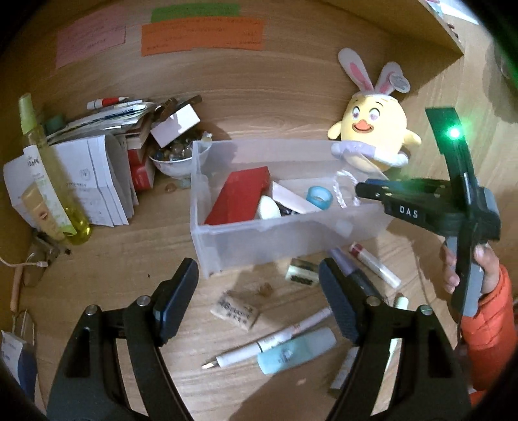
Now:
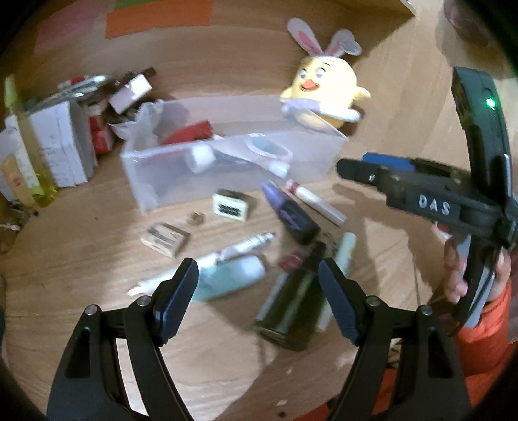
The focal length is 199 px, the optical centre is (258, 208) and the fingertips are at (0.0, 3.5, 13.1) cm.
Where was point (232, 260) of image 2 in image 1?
[307, 332]
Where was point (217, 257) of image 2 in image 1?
[293, 330]
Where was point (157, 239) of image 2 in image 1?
[230, 312]
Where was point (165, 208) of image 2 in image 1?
[229, 272]
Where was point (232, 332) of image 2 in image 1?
[309, 397]
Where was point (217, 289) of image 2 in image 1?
[295, 360]
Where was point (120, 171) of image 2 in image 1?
[167, 216]
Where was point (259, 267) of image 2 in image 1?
[332, 339]
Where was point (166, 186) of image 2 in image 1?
[230, 248]
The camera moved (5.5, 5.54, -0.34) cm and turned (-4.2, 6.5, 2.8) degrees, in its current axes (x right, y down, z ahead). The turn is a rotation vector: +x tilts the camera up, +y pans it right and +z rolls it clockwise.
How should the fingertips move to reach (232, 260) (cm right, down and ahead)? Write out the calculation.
Same point in image 1: (307, 332)
Lens distortion: too large to triangulate
Depth by eye ≈ 16.5 cm
Right of the camera = (x - centre x) × depth / focal length = (232 - 258) × 16.5 / 199 = -2.2 cm
Down from the camera = (y - centre y) × depth / focal length = (260 - 208) × 16.5 / 199 = 4.3 cm
Offset = (right, down, depth) - fingertips = (-2.2, 4.3, 16.5) - (0.0, 3.5, 13.1) = (-2.2, 0.8, 3.4) cm
If I closed now, would that point be between the fingertips? no
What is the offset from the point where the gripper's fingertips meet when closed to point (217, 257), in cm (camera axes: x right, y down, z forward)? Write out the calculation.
Same point in image 1: (293, 330)
Lens distortion: too large to triangulate
Depth by eye ≈ 16.7 cm
Right of the camera ≈ -3.6 cm
Down from the camera ≈ 4.2 cm
Offset = (right, down, depth) - fingertips = (-3.6, 4.2, 16.7) - (0.0, 3.5, 13.1) = (-3.6, 0.7, 3.6) cm
If I closed now, would that point be between the fingertips? no
